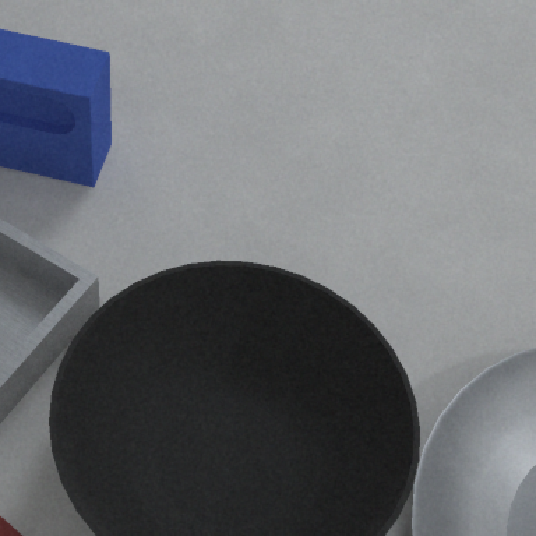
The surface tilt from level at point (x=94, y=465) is 53°.
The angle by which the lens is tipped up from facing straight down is 36°.
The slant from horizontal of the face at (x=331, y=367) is 54°.
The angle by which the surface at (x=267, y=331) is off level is 53°.
